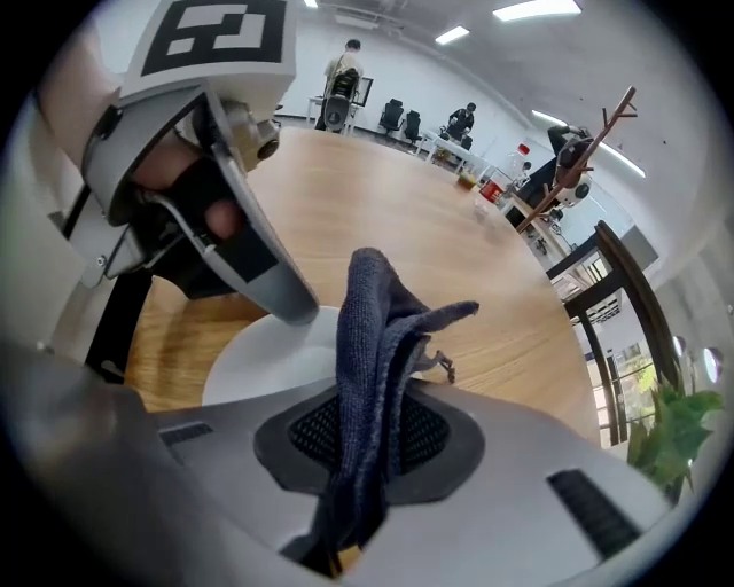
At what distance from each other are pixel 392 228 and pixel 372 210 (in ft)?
0.146

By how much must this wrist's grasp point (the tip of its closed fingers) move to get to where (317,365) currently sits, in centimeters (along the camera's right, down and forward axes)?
(-3.1, -0.1, 0.8)

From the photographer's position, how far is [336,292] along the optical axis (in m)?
0.154

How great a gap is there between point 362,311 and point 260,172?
304mm

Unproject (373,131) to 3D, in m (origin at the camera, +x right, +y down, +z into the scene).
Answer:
(0.062, -4.446, 3.797)

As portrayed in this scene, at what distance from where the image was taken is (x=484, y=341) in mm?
176

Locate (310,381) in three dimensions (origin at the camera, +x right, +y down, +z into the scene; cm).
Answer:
(-4.2, 6.1, 10.8)

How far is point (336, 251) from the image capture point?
0.180 m

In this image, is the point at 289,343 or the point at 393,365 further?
the point at 289,343

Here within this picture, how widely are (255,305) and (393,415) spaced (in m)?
0.125

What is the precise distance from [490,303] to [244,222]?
27.2cm

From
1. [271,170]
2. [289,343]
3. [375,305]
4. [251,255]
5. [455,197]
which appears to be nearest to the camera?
[251,255]

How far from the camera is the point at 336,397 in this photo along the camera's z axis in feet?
0.250

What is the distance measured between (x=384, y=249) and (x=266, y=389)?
17.9cm

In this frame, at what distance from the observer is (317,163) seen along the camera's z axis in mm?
285

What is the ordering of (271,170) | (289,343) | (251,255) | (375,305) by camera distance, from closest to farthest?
(251,255)
(375,305)
(289,343)
(271,170)

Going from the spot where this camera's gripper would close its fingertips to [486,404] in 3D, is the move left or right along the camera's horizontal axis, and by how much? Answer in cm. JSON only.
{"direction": "right", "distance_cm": 5.4}

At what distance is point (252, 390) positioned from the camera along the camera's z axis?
0.092 m

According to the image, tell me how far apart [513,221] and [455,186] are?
1.441m

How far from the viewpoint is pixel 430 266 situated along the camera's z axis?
21.3 centimetres

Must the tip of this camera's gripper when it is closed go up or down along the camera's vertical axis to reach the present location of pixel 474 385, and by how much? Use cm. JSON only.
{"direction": "down", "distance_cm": 3.9}

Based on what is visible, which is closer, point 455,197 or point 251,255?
point 251,255

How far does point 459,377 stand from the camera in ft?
0.471

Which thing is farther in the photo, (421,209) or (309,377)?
(421,209)

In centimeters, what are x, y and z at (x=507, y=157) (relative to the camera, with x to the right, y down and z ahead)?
(379.8, -373.6, 334.8)

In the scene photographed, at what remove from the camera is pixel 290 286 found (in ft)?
0.288

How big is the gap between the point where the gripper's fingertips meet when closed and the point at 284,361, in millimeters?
52
